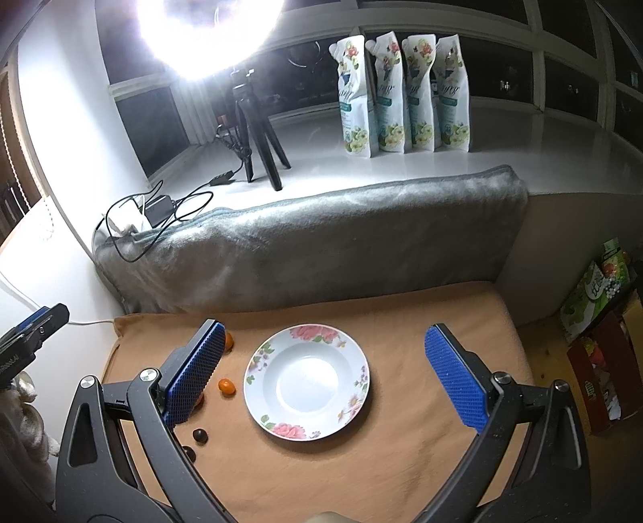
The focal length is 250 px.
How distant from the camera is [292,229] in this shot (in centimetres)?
31.1

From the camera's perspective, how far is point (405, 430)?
24.3 cm

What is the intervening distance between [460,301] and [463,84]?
368mm

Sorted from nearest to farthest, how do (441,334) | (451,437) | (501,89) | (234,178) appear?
1. (441,334)
2. (451,437)
3. (234,178)
4. (501,89)

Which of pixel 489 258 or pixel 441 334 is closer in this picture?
pixel 441 334

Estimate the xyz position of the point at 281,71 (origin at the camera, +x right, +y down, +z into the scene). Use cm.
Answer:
(-16.2, -71.8, 76.9)

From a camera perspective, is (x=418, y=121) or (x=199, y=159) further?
(x=199, y=159)

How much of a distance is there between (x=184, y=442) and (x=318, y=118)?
93.1cm

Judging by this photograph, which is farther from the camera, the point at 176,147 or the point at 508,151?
the point at 176,147

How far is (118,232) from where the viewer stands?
33.9cm

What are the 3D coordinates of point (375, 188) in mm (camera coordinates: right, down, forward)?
(67, -84, 305)

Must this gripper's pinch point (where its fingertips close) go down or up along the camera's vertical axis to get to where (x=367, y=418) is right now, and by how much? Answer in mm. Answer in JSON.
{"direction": "down", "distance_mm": 178}

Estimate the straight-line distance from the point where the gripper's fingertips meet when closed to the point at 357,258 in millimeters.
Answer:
219

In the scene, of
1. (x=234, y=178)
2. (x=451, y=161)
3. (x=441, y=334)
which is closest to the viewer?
(x=441, y=334)

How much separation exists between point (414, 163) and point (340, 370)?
342 mm

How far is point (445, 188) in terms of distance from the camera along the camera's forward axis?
11.07 inches

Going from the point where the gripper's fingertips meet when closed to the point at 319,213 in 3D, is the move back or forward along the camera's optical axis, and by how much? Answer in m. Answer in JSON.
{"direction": "forward", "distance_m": 0.175}

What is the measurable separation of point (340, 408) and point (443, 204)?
0.954 feet

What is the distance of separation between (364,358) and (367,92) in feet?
1.315

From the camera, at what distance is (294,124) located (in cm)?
75.2

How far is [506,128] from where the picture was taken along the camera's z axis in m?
0.483

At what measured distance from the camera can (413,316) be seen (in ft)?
1.191

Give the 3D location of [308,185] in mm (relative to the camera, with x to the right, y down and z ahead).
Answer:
(-23, -107, 375)

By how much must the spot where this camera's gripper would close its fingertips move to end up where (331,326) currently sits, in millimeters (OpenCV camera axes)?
(13, 79, 253)

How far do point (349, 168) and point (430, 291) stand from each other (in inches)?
9.60

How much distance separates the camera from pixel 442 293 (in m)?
0.374

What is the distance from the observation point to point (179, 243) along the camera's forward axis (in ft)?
1.117
